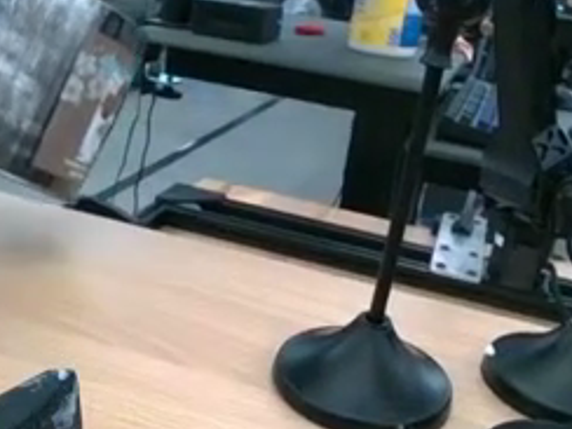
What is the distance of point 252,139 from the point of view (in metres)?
3.814

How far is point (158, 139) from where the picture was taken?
3704 mm

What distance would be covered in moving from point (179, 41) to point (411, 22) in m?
0.365

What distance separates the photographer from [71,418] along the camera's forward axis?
10.2cm

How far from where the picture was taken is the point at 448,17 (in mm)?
235

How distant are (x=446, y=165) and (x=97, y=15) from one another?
0.810 metres

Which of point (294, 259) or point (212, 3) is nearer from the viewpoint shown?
point (294, 259)

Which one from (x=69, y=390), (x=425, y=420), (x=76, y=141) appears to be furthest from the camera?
(x=76, y=141)

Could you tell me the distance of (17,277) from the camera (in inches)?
13.00

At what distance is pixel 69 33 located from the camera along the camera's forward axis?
0.334 metres

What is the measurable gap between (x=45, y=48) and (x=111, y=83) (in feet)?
0.107

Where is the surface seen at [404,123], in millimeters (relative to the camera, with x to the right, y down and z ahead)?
(170, -130, 1107)

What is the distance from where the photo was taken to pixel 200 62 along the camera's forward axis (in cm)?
119.5

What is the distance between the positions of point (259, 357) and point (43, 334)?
3.30 inches

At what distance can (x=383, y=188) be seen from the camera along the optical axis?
1139 millimetres

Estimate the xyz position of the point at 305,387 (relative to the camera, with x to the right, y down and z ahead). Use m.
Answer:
(0.007, 0.062, 0.267)

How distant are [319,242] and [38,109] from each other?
492 mm

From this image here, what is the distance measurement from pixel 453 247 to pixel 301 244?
6.64 inches

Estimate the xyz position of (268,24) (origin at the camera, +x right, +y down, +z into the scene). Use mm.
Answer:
(-29, -297, 1211)

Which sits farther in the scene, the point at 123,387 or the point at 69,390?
the point at 123,387

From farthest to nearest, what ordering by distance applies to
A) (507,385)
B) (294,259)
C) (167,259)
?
(294,259)
(167,259)
(507,385)

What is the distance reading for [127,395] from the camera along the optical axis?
259 mm
